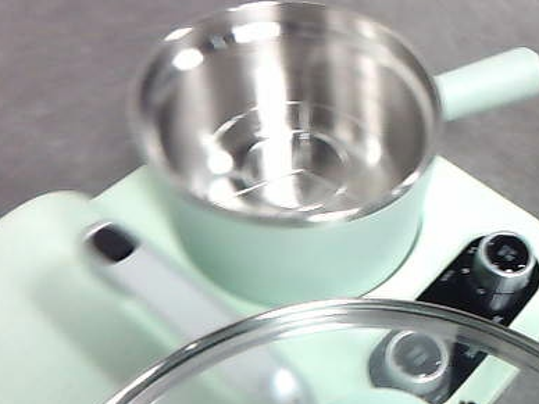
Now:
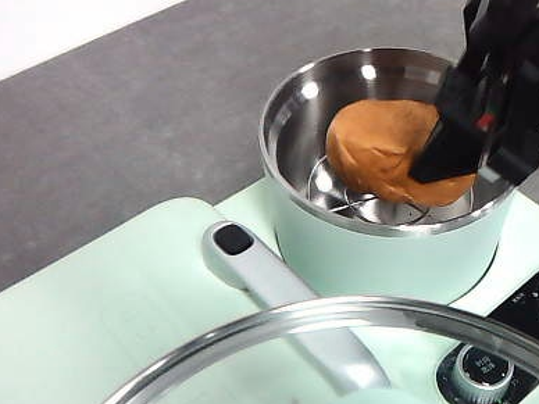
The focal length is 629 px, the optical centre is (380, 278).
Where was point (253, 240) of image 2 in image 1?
[140, 241]
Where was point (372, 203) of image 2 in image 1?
[279, 183]
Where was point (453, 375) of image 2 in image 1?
[385, 366]
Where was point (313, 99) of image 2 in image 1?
[191, 69]
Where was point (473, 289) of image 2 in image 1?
[397, 271]
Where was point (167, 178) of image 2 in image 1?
[43, 164]
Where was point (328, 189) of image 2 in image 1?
[224, 171]
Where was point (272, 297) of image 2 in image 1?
[166, 313]
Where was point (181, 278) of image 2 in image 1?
[58, 292]
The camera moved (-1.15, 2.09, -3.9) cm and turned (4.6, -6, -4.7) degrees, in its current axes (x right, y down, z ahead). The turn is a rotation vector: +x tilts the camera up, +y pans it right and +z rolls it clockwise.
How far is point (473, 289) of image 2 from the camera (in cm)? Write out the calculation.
Match in image 1: (397, 271)
Lens distortion: small
Corrected for the turn = (397, 271) rotated by (-4.6, 6, 4.7) degrees = (462, 326)
Disparity in y = 326 − 289 = 37 px
Pixels from centre = 326 − 278 = 48 px
Depth = (focal length × move down − pixels from centre × move ahead) / disparity = (629 × 2.09 − 48 × (-3.9)) / 37 = (1314.61 − (-187.2)) / 37 = 1501.81 / 37 = 40.6 cm
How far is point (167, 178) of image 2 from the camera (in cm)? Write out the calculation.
Match in image 1: (43, 164)
Lens distortion: small
Corrected for the turn = (43, 164) rotated by (-4.6, 6, 4.7) degrees = (135, 197)
Disparity in x = 135 − 167 = -32 px
Pixels from centre = 135 − 380 = -245 px
Depth = (focal length × move right − pixels from centre × move ahead) / disparity = (629 × (-1.15) − (-245) × (-3.9)) / (-32) = (-723.35 − 955.5) / (-32) = -1678.85 / (-32) = 52.5 cm
